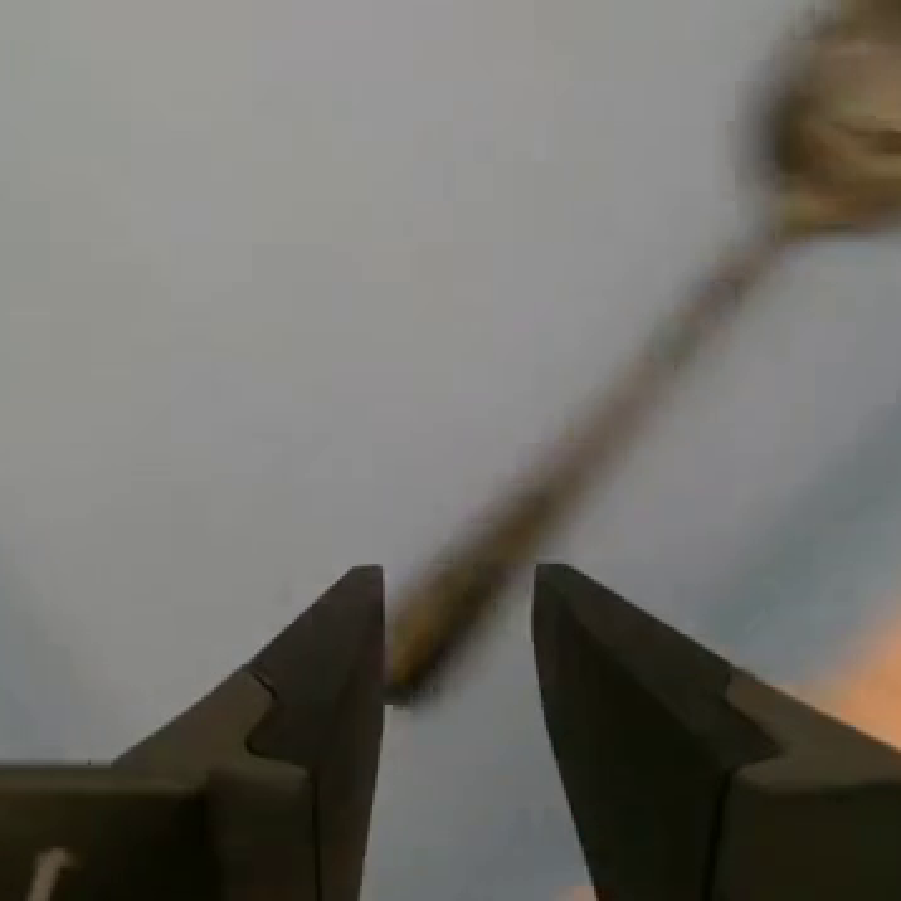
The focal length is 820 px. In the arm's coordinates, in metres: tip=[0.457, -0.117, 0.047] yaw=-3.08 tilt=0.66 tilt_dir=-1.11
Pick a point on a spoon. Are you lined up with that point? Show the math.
Spoon: pixel (894, 111)
Where the gripper would land, going straight down: (500, 611)
Error right in the picture ≈ 0.076 m
Error up in the picture ≈ 0.090 m
Picture right, in the arm's axes = (cos(yaw), sin(yaw)) = (cos(-3.08), sin(-3.08)) = (-0.998, -0.062)
Picture up, in the arm's axes = (-sin(yaw), cos(yaw)) = (0.062, -0.998)
Move = error right × picture right + error up × picture up = 0.076 × (-0.998, -0.062) + 0.090 × (0.062, -0.998) = (-0.070, -0.095) m
Target = tip + move = (0.457, -0.117) + (-0.070, -0.095) = (0.387, -0.212) m
Distance to move = √((-0.070)² + (-0.095)²) = 0.118 m
Lined up (within 0.02 m)? 0.118 ≥ 0.02, so no
